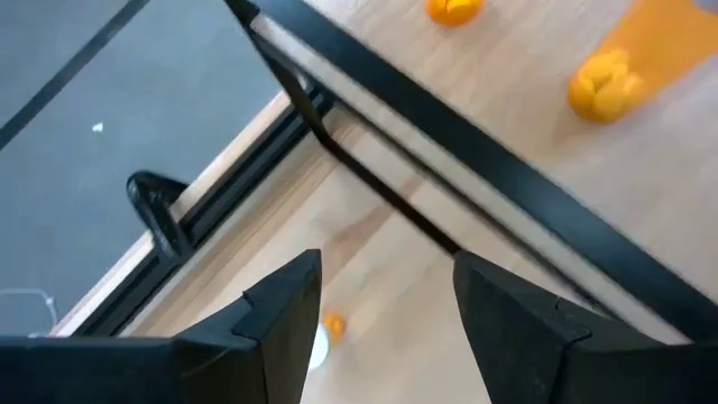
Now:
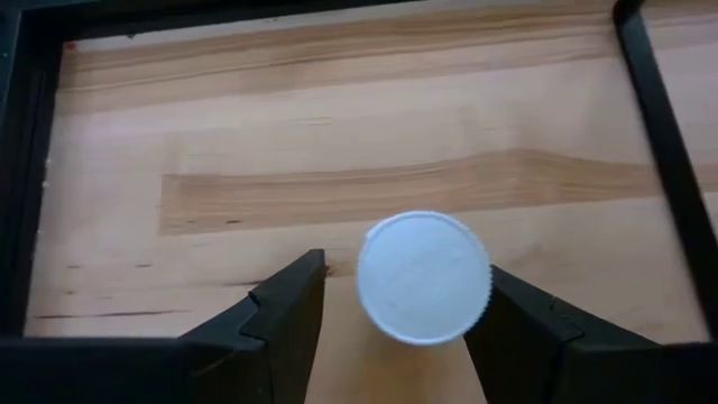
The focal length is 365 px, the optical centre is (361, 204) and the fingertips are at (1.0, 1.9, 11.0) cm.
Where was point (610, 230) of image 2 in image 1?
[389, 241]
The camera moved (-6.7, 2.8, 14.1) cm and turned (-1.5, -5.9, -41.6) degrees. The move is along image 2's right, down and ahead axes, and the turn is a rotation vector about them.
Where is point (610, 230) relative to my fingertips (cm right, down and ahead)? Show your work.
Same point in image 1: (389, 241)
Lens distortion: small
Corrected for the turn = (389, 241) rotated by (1.5, 5.9, 41.6) degrees = (395, 255)
Disparity in x = 395 − 610 = -215 px
Pixels from centre = 395 − 361 = 34 px
Depth = (focal length × move right − pixels from centre × move ahead) ÷ disparity = (365 × (-6.7) − 34 × 14.1) ÷ (-215) = (-2445.5 − 479.4) ÷ (-215) = -2924.9 ÷ (-215) = 13.6 cm
Right of the camera = (x − centre x) × depth ÷ focal length = (610 − 361) × 13.6 ÷ 365 = 9.3 cm
Down from the camera = (y − centre y) × depth ÷ focal length = (230 − 204) × 13.6 ÷ 365 = 1.0 cm
Offset = (right, down, depth) − fingertips = (9.3, 1.0, 13.6) − (1.0, 1.9, 11.0) = (8.3, -0.9, 2.6) cm
Between the fingers? no
